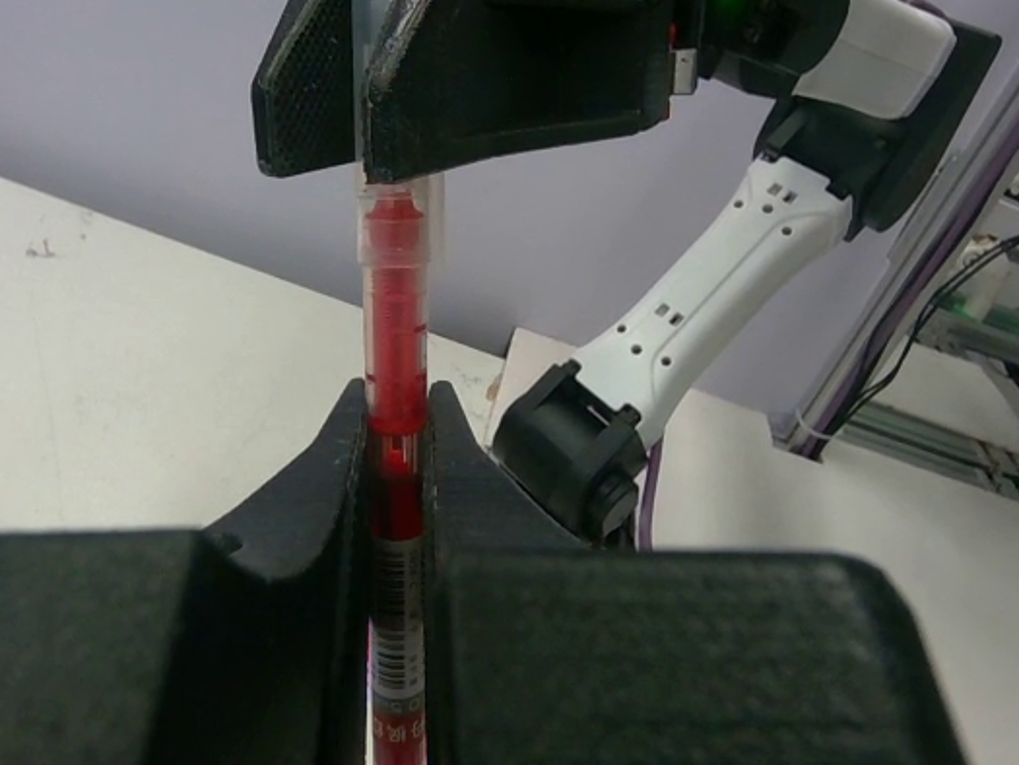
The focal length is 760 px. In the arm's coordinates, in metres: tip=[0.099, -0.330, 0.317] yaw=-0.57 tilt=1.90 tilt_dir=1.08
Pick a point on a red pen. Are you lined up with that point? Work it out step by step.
Red pen: pixel (394, 327)
Spot straight below the gripper: (399, 435)
Error right in the picture: about -0.007 m
Error up in the picture: about -0.020 m (as if seen from straight overhead; perspective puts the point's pixel above the landing spot)
Picture right, in the arm's axes = (cos(yaw), sin(yaw)) = (cos(-0.57), sin(-0.57)) = (0.842, -0.540)
Picture up, in the arm's axes = (-sin(yaw), cos(yaw)) = (0.540, 0.842)
Move = error right * picture right + error up * picture up = -0.007 * (0.842, -0.540) + (-0.020) * (0.540, 0.842) = (-0.017, -0.013) m
Target = tip + move = (0.099, -0.330) + (-0.017, -0.013) = (0.082, -0.343) m
Distance to move = sqrt((-0.017)^2 + (-0.013)^2) = 0.021 m
Lined up (within 0.02 m)? 0.021 >= 0.02, so no
